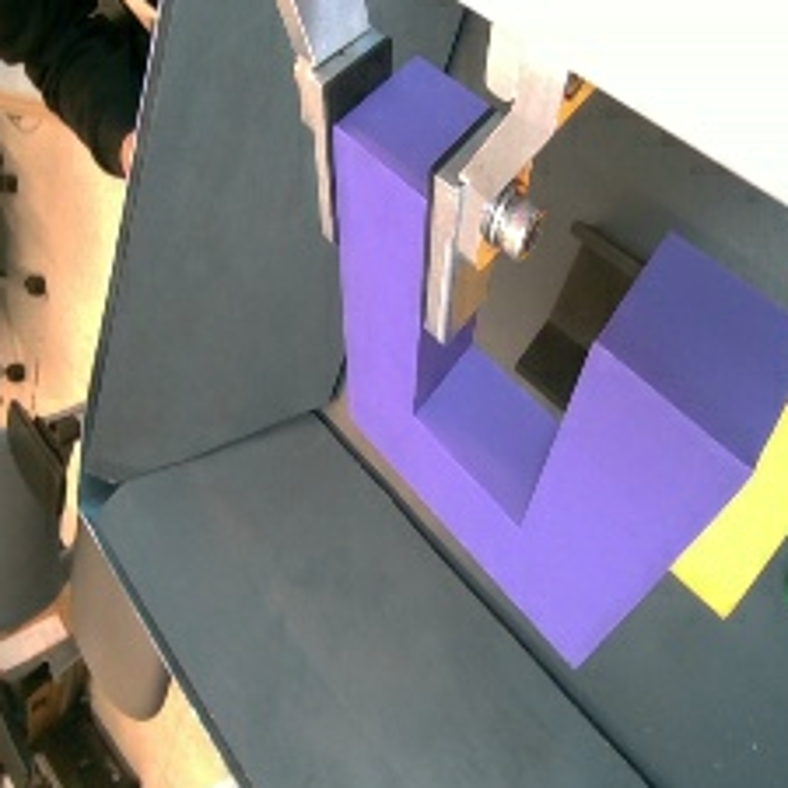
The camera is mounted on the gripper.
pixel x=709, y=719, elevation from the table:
0 centimetres
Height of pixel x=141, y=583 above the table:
14 centimetres
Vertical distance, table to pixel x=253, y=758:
14 centimetres
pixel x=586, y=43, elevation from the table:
33 centimetres
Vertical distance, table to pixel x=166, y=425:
10 centimetres
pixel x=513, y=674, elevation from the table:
2 centimetres
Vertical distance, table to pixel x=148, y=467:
10 centimetres
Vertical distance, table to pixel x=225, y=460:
6 centimetres
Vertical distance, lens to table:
41 centimetres
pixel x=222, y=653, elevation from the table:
12 centimetres
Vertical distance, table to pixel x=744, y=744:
0 centimetres
